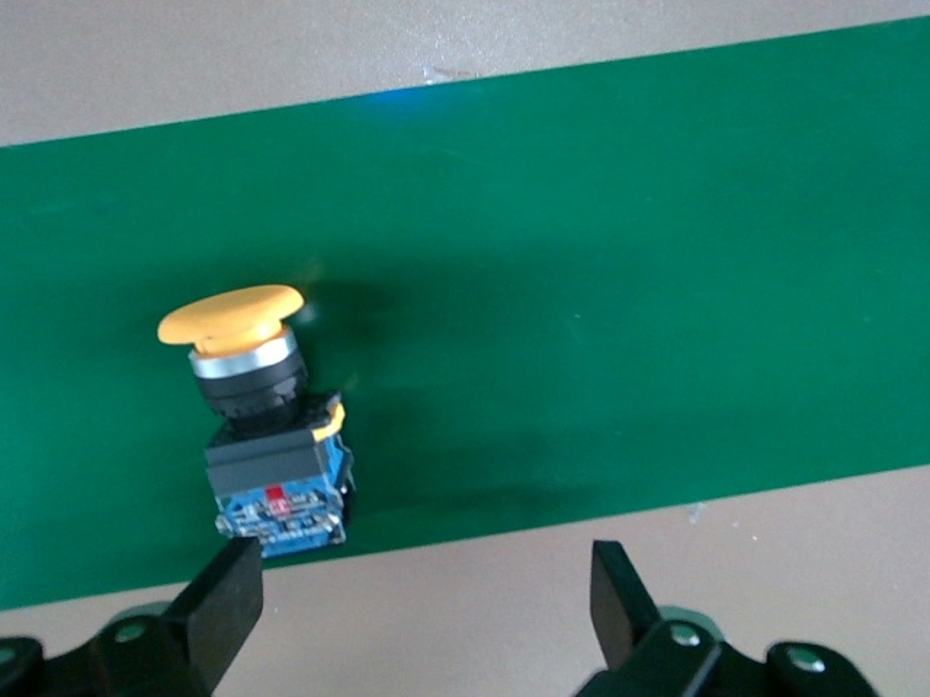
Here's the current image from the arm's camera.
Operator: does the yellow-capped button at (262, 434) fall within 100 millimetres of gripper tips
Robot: yes
